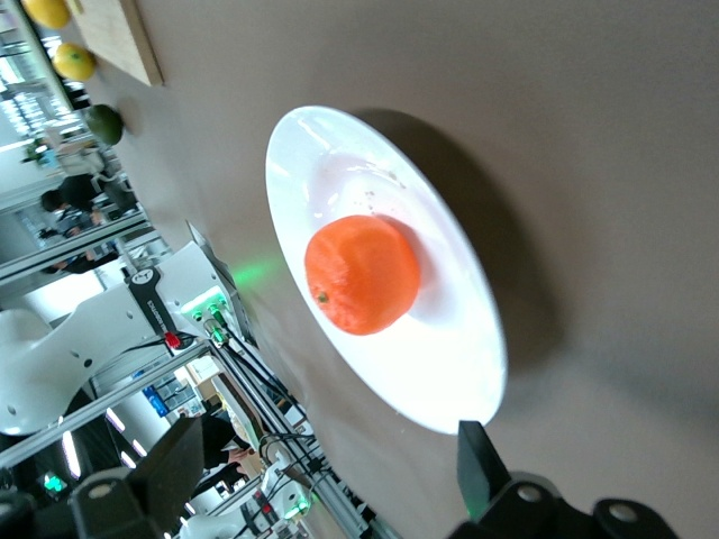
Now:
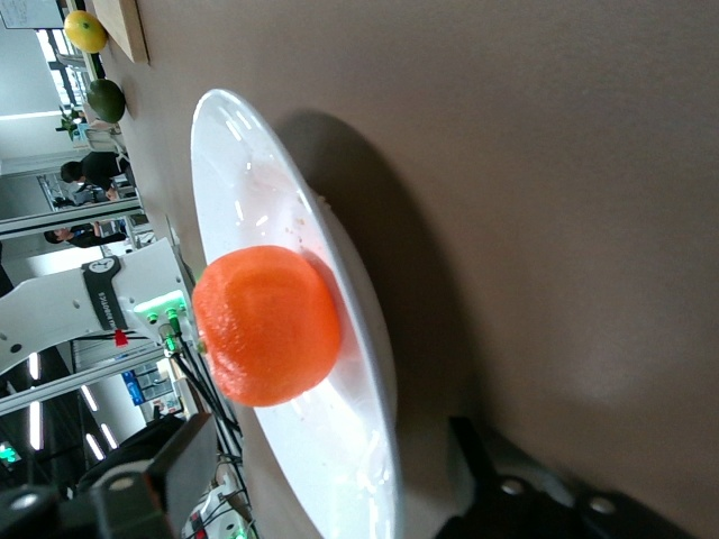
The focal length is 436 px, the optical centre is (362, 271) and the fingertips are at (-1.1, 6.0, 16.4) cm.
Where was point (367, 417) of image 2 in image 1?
[455, 320]
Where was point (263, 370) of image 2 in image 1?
[375, 302]
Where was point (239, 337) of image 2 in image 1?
[357, 281]
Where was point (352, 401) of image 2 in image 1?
[433, 318]
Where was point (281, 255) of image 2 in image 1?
[367, 219]
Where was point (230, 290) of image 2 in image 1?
[343, 249]
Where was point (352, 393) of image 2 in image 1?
[431, 313]
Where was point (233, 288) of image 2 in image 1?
[344, 247]
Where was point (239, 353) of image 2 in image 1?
[357, 293]
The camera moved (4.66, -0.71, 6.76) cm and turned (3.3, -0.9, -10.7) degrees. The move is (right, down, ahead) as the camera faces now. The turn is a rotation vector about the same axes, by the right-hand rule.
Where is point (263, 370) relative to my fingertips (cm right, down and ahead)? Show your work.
Match in image 1: (375, 302)
Lens distortion: small
Without the rotation = (375, 302) rotated by (-3.3, 0.9, 10.7) degrees = (374, 330)
Shift in x = 374 - 263 = 111 px
Pixels from centre = 374 - 362 = 12 px
Depth = (focal length * move right - pixels from centre * move ahead) / shift = (436 * 4.66 - 12 * 6.76) / 111 = (2031.76 - 81.12) / 111 = 1950.64 / 111 = 17.6 cm
Right of the camera = (x - centre x) * depth / focal length = (263 - 362) * 17.6 / 436 = -4.0 cm
Down from the camera = (y - centre y) * depth / focal length = (370 - 271) * 17.6 / 436 = 4.0 cm
Offset = (right, down, depth) - fingertips = (-4.0, 4.0, 17.6) - (-1.1, 6.0, 16.4) = (-2.9, -2.0, 1.2) cm
Between the fingers? no
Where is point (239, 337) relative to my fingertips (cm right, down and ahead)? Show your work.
Match in image 1: (357, 281)
Lens distortion: small
Without the rotation = (357, 281) rotated by (-3.3, 0.9, 10.7) degrees = (360, 306)
Shift in x = 360 - 239 = 121 px
Pixels from centre = 360 - 362 = -2 px
Depth = (focal length * move right - pixels from centre * move ahead) / shift = (436 * 4.66 - (-2) * 6.76) / 121 = (2031.76 - (-13.52)) / 121 = 2045.28 / 121 = 16.9 cm
Right of the camera = (x - centre x) * depth / focal length = (239 - 362) * 16.9 / 436 = -4.8 cm
Down from the camera = (y - centre y) * depth / focal length = (337 - 271) * 16.9 / 436 = 2.6 cm
Offset = (right, down, depth) - fingertips = (-4.8, 2.6, 16.9) - (-1.1, 6.0, 16.4) = (-3.7, -3.4, 0.5) cm
Between the fingers? no
